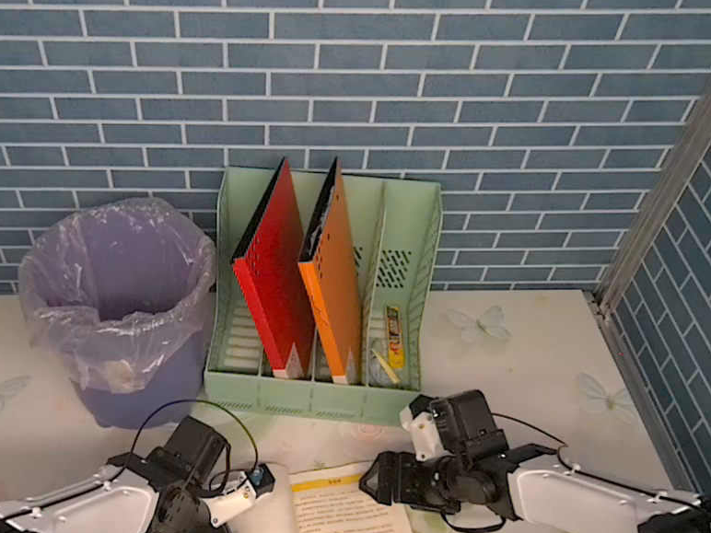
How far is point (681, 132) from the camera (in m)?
1.016
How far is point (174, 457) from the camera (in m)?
0.748
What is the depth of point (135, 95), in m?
0.966
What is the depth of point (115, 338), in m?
0.812
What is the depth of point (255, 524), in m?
0.920
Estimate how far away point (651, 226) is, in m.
1.143
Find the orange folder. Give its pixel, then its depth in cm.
(326, 258), 87.9 cm
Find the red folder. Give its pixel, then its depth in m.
(273, 268), 0.873 m
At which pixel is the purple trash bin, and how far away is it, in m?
(117, 295), 1.040 m
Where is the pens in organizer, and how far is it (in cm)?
(395, 358), 112.8 cm
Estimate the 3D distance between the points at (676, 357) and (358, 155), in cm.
60.4
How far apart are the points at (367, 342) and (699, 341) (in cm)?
49.4
